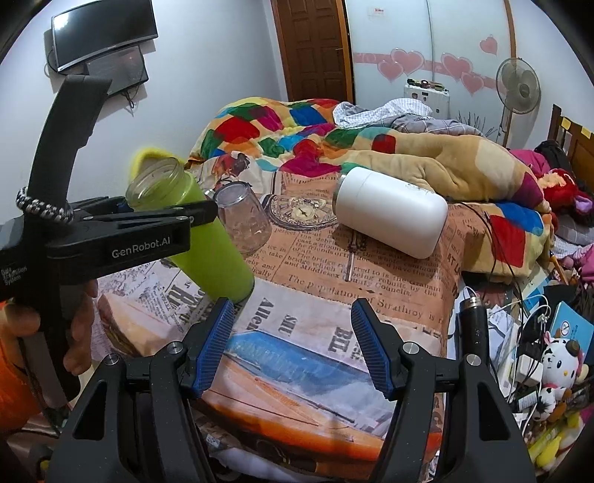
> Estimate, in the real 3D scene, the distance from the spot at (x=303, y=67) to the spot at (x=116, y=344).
116.6in
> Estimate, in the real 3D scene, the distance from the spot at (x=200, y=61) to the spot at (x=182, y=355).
80.7in
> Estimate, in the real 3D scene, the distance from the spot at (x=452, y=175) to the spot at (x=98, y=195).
63.0in
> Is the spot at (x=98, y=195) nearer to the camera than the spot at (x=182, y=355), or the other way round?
the spot at (x=182, y=355)
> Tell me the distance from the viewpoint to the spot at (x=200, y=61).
50.6in
